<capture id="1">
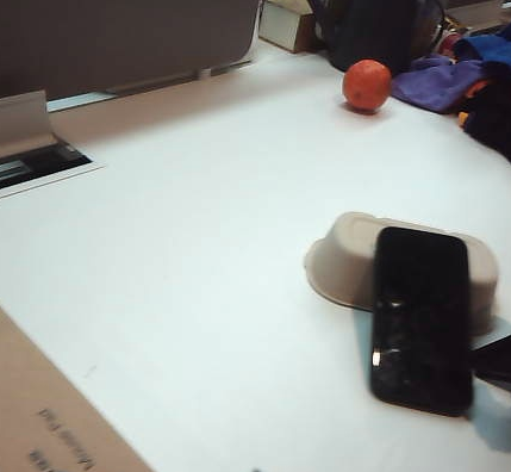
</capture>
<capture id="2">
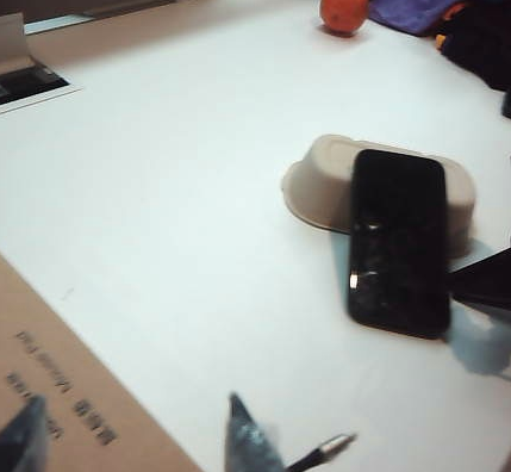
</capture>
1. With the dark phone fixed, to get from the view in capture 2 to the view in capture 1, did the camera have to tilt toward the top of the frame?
Yes.
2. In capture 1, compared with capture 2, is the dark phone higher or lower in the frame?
Lower.
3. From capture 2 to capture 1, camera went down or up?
Up.
